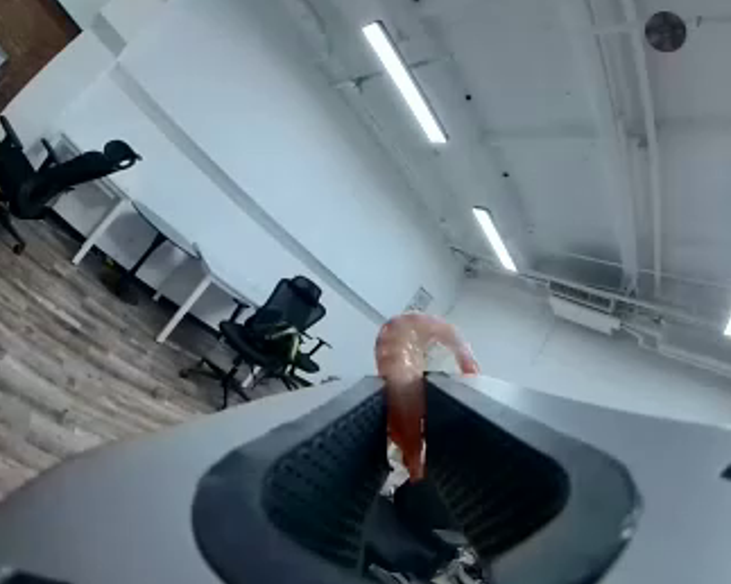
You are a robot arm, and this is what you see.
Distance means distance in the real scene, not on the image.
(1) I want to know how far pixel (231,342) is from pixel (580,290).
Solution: ~13.8 feet
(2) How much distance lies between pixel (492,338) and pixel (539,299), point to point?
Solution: The distance is about 3.1 feet.
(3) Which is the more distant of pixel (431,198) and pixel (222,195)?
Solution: It's pixel (431,198).
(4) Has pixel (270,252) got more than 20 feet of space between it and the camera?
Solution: no
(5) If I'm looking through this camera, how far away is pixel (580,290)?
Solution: Looks like 13.6 feet.
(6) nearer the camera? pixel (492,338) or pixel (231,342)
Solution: Pixel (231,342) is nearer.
